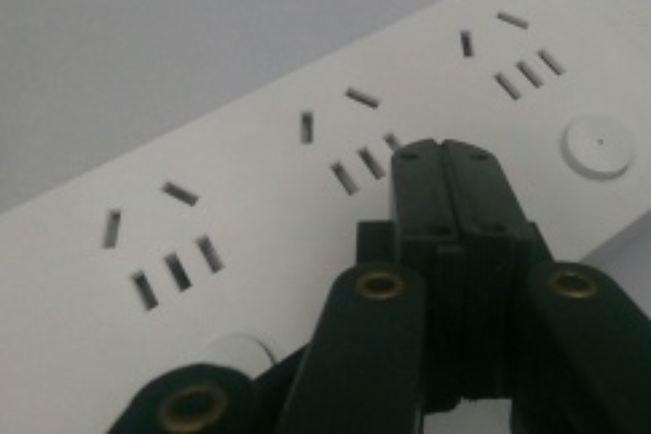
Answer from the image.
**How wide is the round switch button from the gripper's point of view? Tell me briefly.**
Approximately 15 mm.

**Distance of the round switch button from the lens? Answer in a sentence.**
It's 121 mm away.

